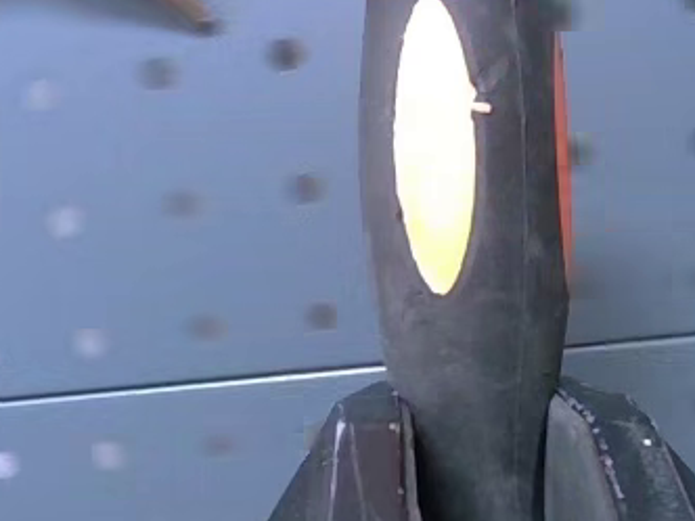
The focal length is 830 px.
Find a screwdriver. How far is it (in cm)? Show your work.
Location: (457, 250)
Opposite edges: (385, 354), (561, 345)
Size in pixels = sqrt((561 - 385)^2 + (354 - 345)^2) = 176 px
Real size ≈ 1.9 cm
Depth = focal length * real size / size in pixels = 830 * 1.9 / 176 = 9.0 cm
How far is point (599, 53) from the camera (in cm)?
15.5
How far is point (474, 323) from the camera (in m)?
0.086
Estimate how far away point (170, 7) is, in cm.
15.7
